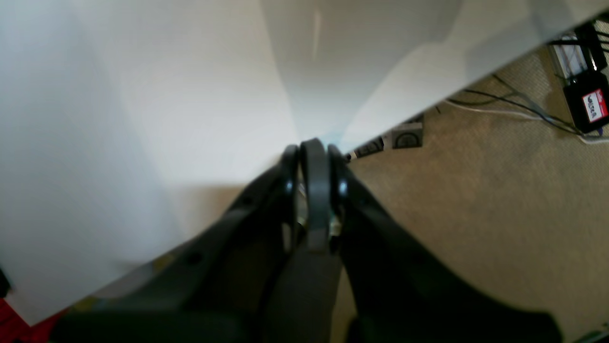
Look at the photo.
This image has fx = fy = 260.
By my estimate, pixel <538, 176> is 77.2 centimeters from the camera.
By my estimate, pixel <545, 113> is 68.9 centimeters from the camera.
By my estimate, pixel <592, 162> is 71.7 centimeters from the camera.
By my estimate, pixel <581, 148> is 70.7 centimeters from the camera.
By my estimate, pixel <478, 106> is 72.2 centimeters from the camera.
By my estimate, pixel <553, 209> is 81.2 centimeters from the camera.
